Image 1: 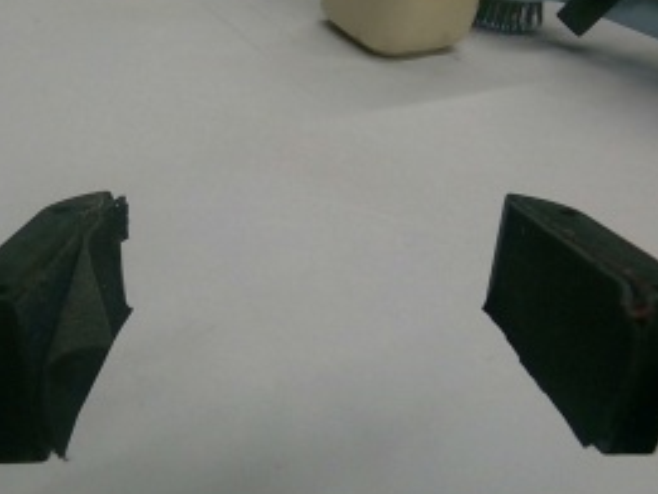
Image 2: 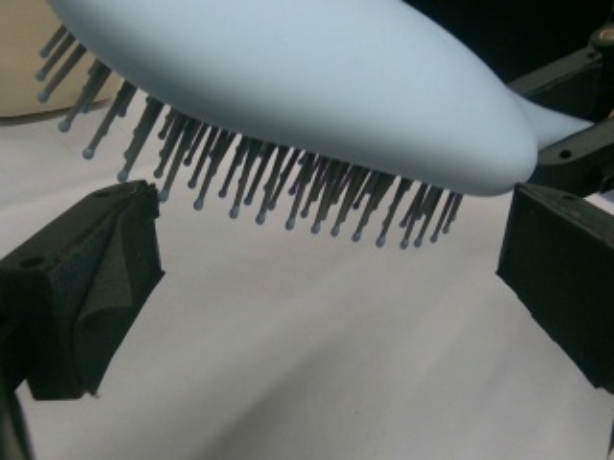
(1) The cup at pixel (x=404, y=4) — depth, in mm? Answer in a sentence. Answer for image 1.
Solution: The camera is separated from the cup at pixel (x=404, y=4) by 316 mm.
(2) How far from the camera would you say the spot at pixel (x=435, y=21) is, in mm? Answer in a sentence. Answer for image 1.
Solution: The image puts the spot at pixel (x=435, y=21) at a depth of 334 mm.
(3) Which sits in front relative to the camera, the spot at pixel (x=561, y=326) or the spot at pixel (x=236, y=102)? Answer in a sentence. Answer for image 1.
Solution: Comparing the spot at pixel (x=561, y=326) and the spot at pixel (x=236, y=102), the smaller distance from the camera belongs to the spot at pixel (x=561, y=326).
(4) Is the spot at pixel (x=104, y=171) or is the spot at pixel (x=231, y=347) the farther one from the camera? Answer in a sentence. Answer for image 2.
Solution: As for the spot at pixel (x=104, y=171) and the spot at pixel (x=231, y=347), the farther away is the spot at pixel (x=104, y=171).
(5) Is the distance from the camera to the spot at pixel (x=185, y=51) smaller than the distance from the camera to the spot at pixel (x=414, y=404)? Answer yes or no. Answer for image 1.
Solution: no
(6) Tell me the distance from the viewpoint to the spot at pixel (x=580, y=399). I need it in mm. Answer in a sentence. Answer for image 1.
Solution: In camera coordinates, the spot at pixel (x=580, y=399) has a depth of 87 mm.
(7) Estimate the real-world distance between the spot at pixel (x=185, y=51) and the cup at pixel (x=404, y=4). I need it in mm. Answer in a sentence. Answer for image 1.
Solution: From the spot at pixel (x=185, y=51) to the cup at pixel (x=404, y=4) it is 127 mm.
